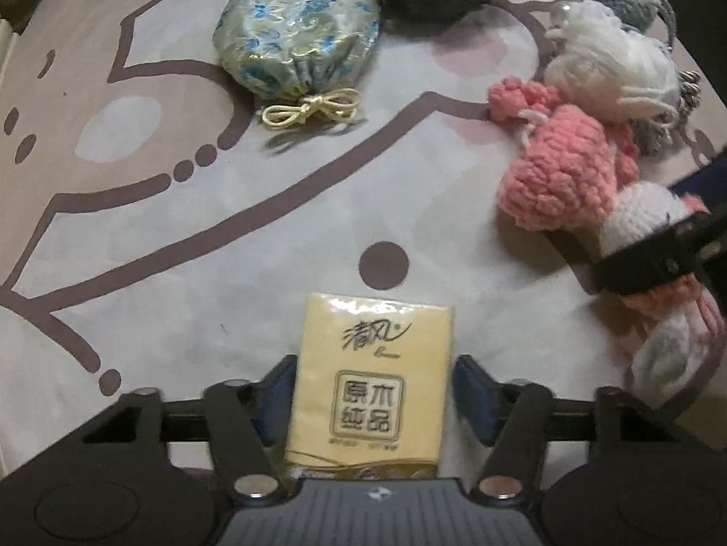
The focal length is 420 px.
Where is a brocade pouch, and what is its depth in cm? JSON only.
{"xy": [296, 29], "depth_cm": 17.3}
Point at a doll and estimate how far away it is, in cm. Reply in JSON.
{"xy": [641, 212], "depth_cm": 13.5}
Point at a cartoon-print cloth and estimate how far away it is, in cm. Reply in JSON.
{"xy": [212, 208], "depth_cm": 18.2}
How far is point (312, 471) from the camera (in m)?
0.124
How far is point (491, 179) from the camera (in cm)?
18.4
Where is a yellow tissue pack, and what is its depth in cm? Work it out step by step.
Position in the image: (373, 363)
Edge pixels: (295, 380), (446, 398)
Apparent span = √((446 - 295)² + (398 - 380)²) = 152 px
Real span ≈ 5.0 cm
Distance from the camera = focal length × real span / apparent span = 420 × 5.0 / 152 = 13.8 cm
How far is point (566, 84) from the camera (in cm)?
16.3
